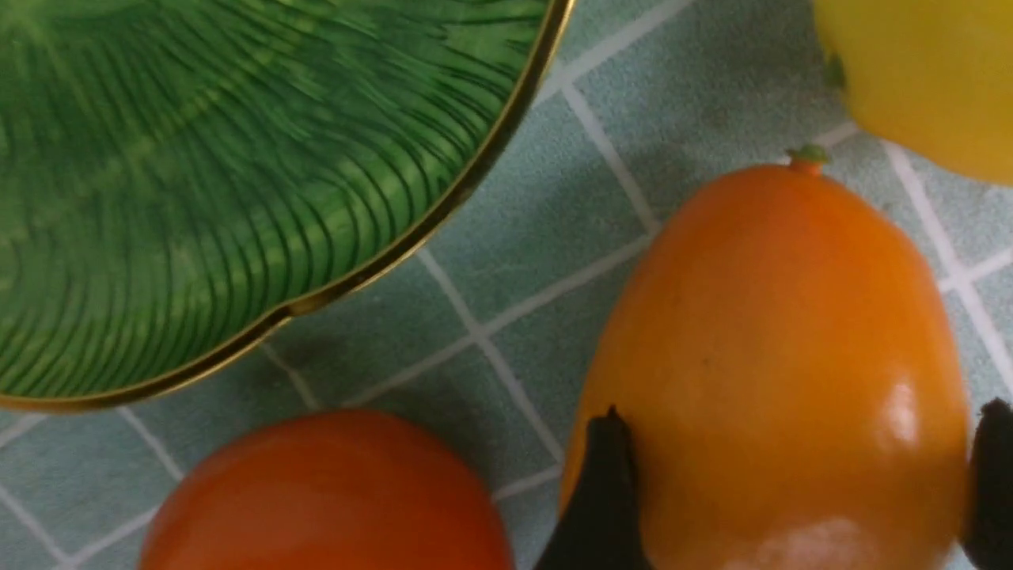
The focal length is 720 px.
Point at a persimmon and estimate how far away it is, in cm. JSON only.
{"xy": [325, 499], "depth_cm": 13.8}
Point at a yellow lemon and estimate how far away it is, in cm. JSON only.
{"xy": [926, 72], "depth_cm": 10.2}
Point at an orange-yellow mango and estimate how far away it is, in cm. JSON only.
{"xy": [775, 356], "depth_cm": 10.6}
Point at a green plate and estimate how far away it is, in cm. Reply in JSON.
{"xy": [199, 182], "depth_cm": 16.7}
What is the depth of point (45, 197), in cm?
17.5
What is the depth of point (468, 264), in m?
0.17
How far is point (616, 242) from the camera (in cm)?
16.2
